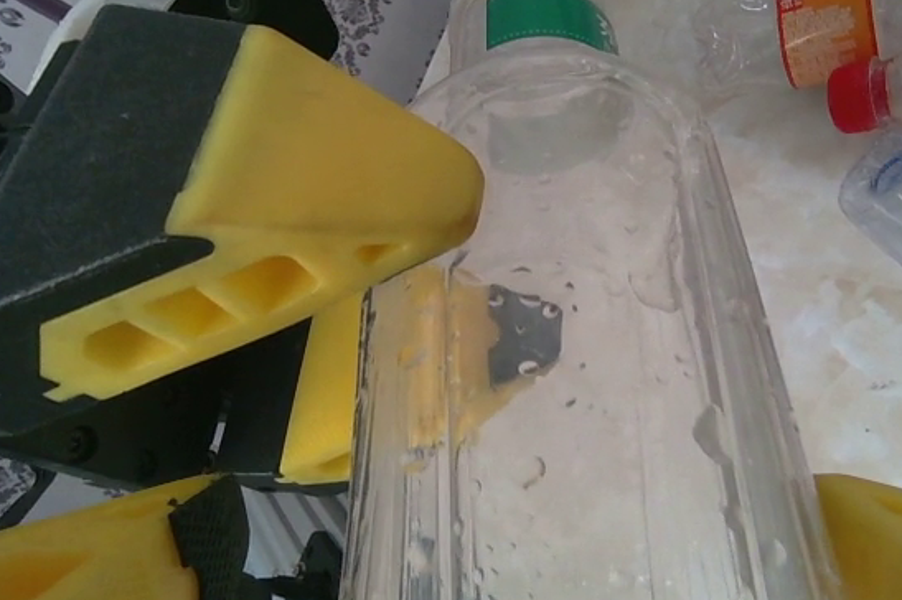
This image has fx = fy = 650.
Operator: To slide the bottle located at (855, 7) to the horizontal centre of the photo, which way should it move, right or left?
Robot: Left
Operator: Should the camera swing right or left to bring the bottle located at (855, 7) toward the centre of the view?
Robot: Right
